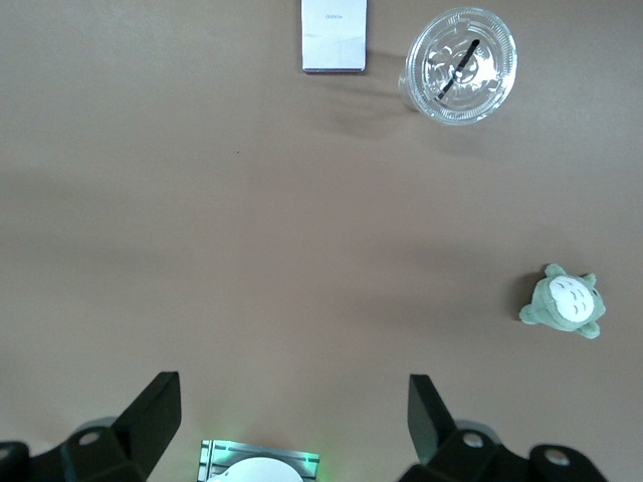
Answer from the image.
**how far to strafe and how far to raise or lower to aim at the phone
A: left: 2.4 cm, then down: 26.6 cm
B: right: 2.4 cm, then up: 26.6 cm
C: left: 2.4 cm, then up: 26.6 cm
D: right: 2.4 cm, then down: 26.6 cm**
B

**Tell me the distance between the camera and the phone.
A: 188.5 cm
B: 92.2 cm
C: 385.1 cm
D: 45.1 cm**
D

